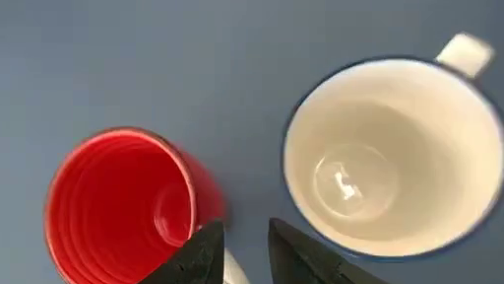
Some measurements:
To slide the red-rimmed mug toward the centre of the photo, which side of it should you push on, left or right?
left
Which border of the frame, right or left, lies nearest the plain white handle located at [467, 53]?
right
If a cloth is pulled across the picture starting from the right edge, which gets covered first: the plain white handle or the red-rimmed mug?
the plain white handle
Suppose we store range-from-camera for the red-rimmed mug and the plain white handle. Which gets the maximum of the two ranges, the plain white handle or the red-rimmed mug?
the red-rimmed mug
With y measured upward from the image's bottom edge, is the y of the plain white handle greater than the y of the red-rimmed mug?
yes
